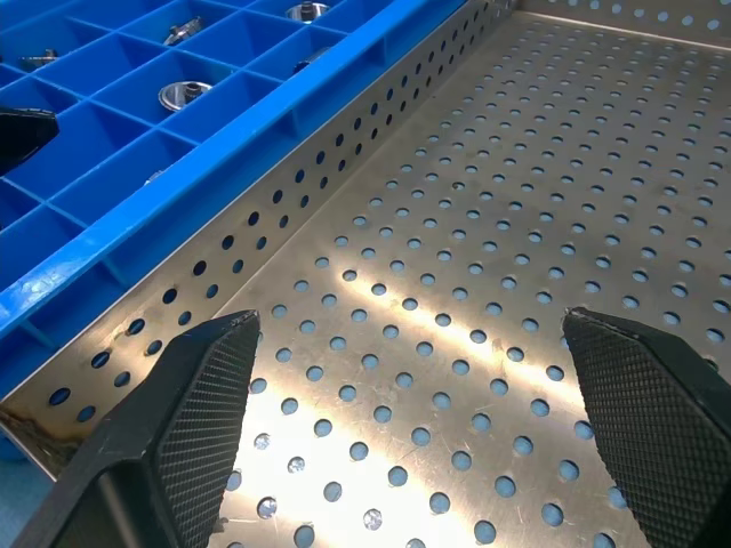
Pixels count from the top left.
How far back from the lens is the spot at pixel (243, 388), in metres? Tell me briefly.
Maybe 0.090 metres.
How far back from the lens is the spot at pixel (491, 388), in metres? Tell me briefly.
Maybe 0.187 metres.
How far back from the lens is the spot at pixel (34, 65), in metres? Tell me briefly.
Maybe 0.289 metres.
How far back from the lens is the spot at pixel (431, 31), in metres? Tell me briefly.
Maybe 0.286 metres.
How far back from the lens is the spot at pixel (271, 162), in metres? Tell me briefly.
Maybe 0.208 metres.
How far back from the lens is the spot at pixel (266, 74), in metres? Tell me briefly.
Maybe 0.272 metres.
